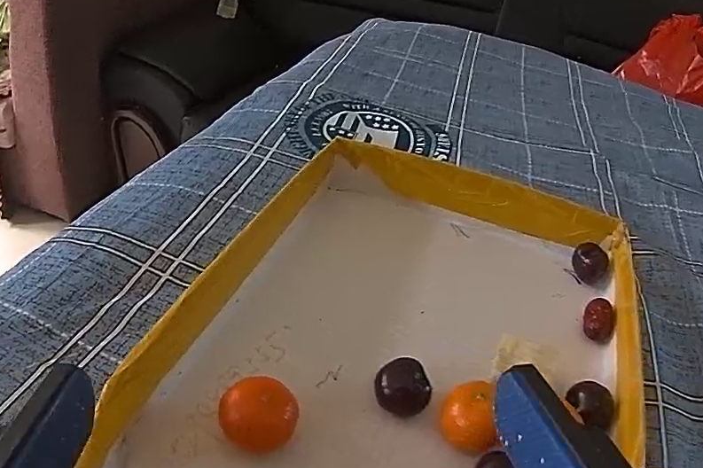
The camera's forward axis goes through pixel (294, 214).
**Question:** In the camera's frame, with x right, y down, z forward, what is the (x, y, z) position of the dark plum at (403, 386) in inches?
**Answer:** (2.0, 3.2, 9.9)

